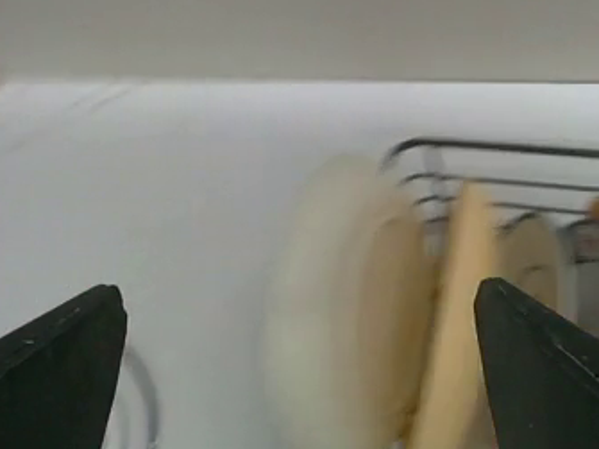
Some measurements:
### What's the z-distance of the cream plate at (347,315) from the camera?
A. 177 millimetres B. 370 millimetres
B. 370 millimetres

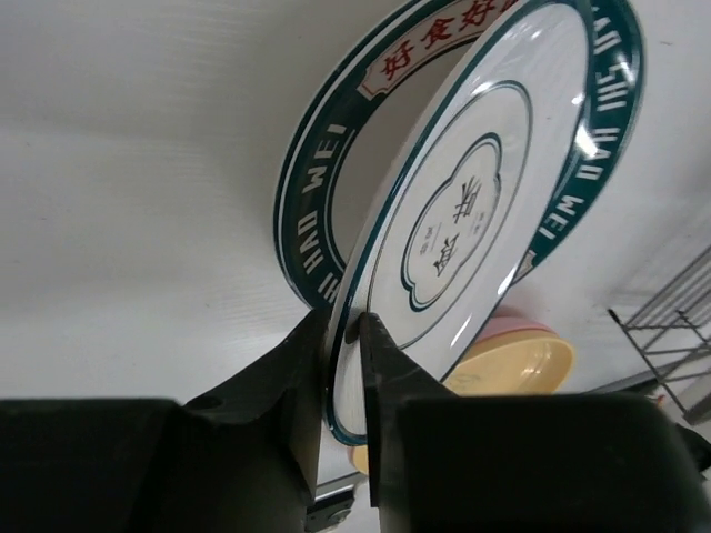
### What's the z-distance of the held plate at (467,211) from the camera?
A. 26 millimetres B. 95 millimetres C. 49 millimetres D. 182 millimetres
D. 182 millimetres

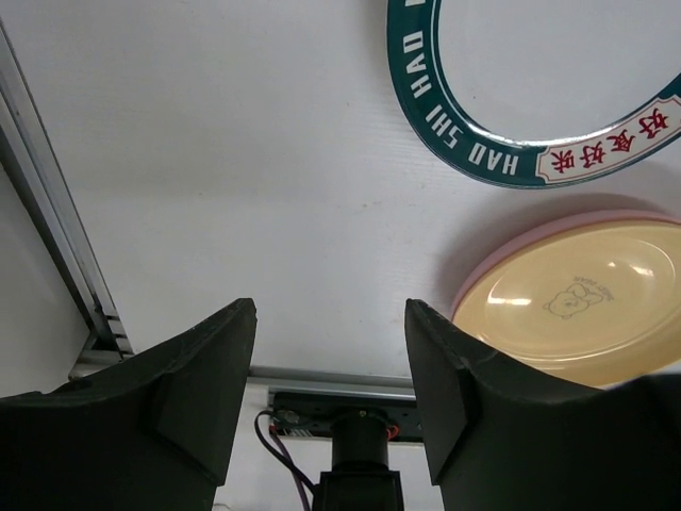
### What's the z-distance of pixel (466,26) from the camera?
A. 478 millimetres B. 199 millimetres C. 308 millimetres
B. 199 millimetres

